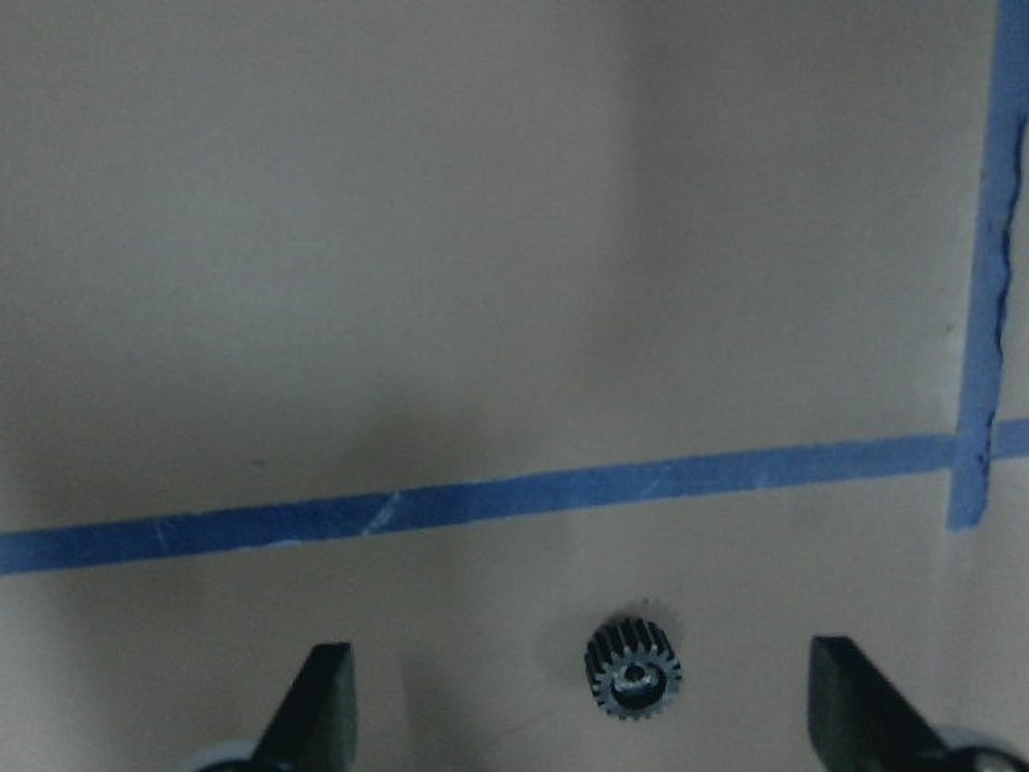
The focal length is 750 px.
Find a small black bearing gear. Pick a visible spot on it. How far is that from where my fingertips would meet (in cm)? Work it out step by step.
Where the fingertips would meet: at (576, 656), depth ≈ 16.0 cm
Small black bearing gear: at (634, 671), depth ≈ 18.0 cm
Ahead = object depth - fingertip depth = 18.0 - 16.0 = 2.0 cm
Right of the fingertips ≈ 1.5 cm
Down from the fingertips ≈ 1.1 cm
Straight-line distance = √(ahead² + right² + down²) = √(2.0² + 1.5² + 1.1²) = 2.7 cm
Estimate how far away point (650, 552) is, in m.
0.18
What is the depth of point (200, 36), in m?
0.14
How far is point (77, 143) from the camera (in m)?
0.14
